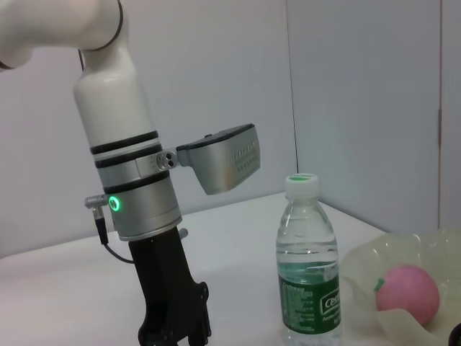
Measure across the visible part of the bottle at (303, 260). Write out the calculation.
Physical span ≈ 5.7 cm
Endpoints: (277, 261), (338, 259)
Span in pixels = √((338 − 277)² + (261 − 259)²) = 61 px
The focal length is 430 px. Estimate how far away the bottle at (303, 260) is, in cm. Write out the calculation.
Distance from the camera = focal length × physical span / span in pixels = 430 × 5.7 / 61 = 40.2 cm
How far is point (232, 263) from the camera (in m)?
0.652
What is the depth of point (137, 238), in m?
0.353
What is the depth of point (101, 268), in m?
0.681
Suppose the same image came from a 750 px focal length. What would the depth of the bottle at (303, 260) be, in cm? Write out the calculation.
Distance from the camera = focal length × physical span / span in pixels = 750 × 5.7 / 61 = 70.1 cm
